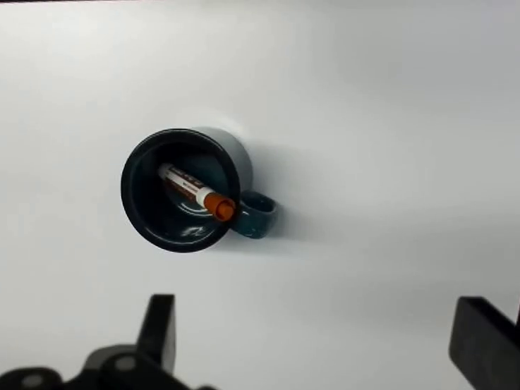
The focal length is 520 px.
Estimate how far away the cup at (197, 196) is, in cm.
42.0
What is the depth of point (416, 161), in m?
0.46
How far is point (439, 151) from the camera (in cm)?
45.6
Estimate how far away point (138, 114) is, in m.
0.50
